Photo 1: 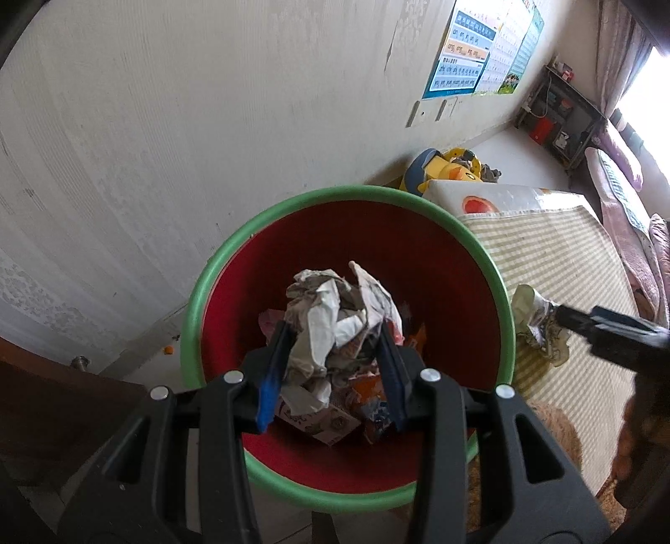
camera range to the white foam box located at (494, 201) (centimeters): 29.0
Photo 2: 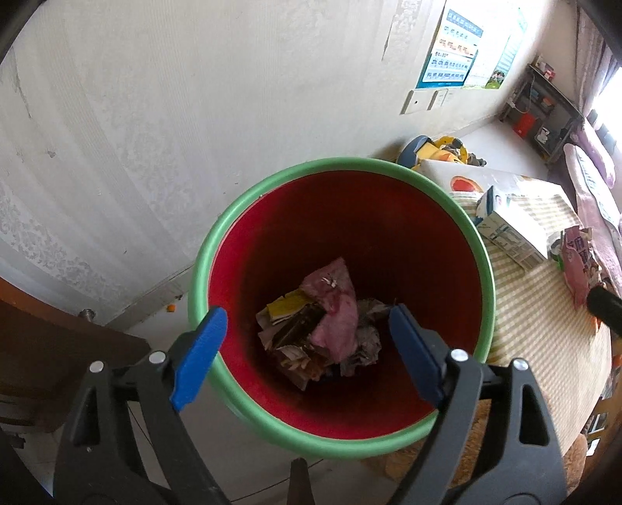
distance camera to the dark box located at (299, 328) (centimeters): 29.1
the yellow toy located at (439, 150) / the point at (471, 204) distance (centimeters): 60.2
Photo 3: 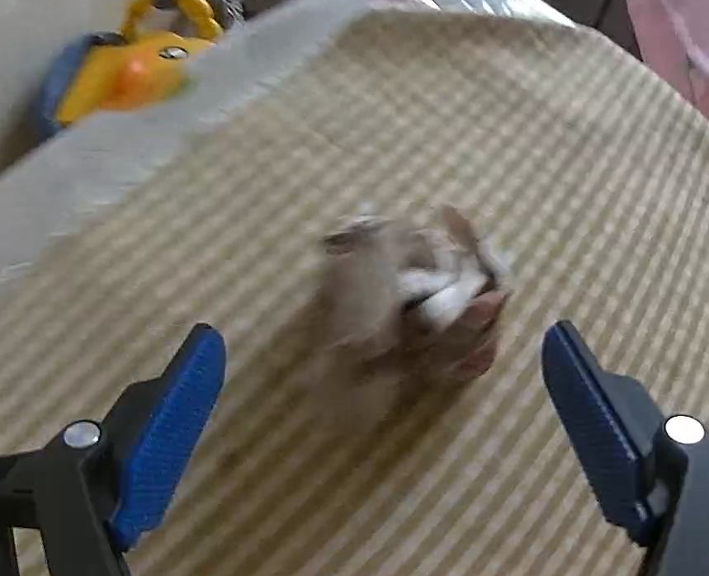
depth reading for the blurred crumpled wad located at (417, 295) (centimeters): 13.2
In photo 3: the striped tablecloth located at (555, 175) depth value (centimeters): 23.2
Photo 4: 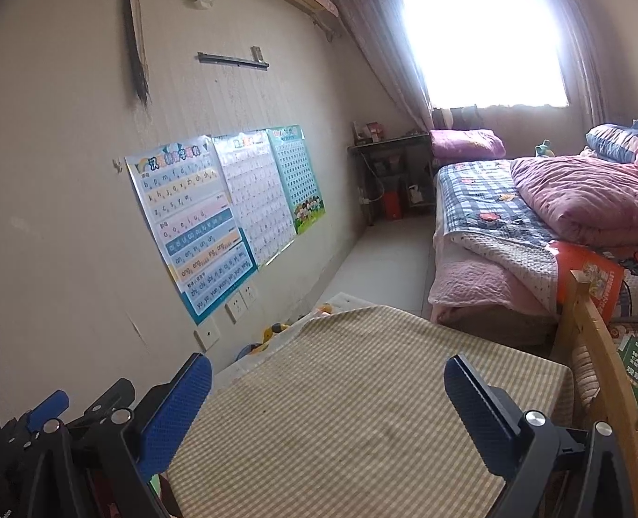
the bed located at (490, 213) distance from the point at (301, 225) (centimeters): 99.3
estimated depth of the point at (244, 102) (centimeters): 116.6
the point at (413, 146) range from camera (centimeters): 235.4
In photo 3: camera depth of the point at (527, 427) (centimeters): 18.4
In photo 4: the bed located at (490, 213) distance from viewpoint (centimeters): 81.5
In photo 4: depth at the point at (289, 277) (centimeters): 140.9
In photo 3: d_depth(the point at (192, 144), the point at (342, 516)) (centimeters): 5.3
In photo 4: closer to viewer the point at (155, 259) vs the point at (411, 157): point at (155, 259)
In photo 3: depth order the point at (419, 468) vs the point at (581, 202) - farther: point at (581, 202)
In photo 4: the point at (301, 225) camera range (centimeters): 156.2
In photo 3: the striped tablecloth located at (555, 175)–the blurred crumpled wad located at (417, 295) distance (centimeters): 14.1
